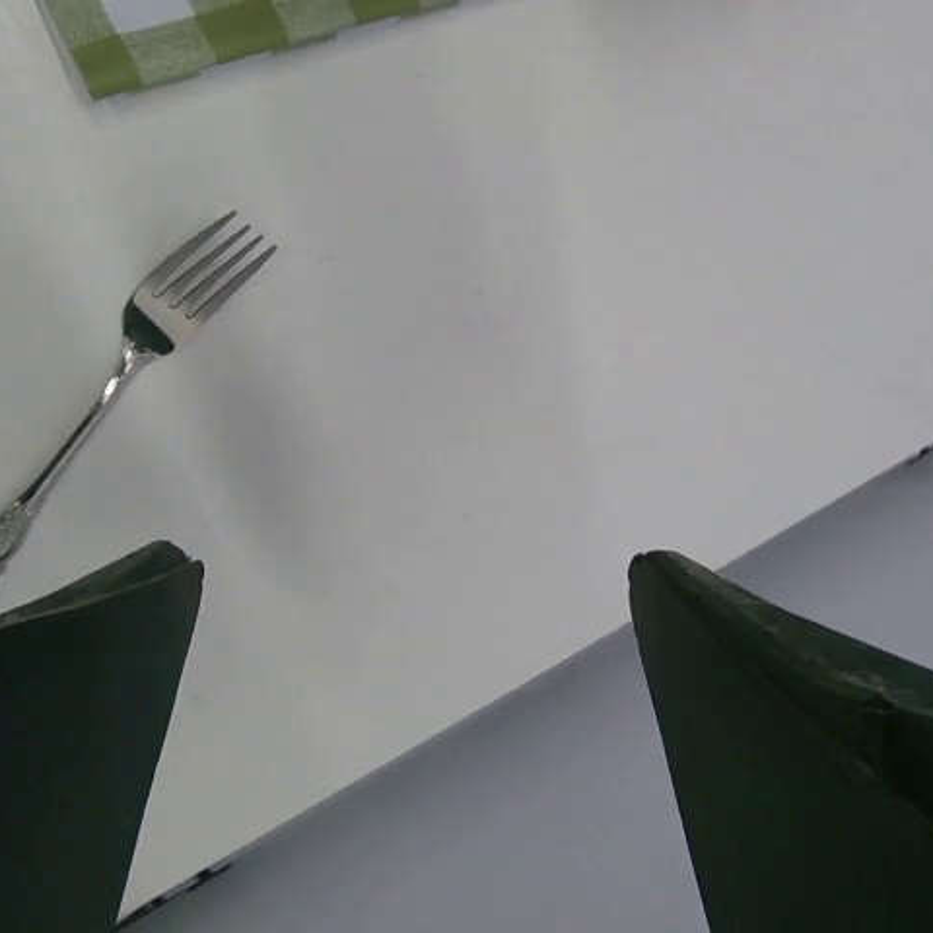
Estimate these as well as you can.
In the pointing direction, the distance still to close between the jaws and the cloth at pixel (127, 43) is 0.16 meters.
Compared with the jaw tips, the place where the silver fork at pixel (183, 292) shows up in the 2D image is higher.
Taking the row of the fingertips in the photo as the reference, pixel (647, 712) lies below it.
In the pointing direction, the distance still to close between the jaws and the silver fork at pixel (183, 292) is 0.14 meters.
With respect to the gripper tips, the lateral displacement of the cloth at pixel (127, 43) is 0.09 meters to the left.
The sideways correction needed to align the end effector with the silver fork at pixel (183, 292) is 0.09 meters to the left.
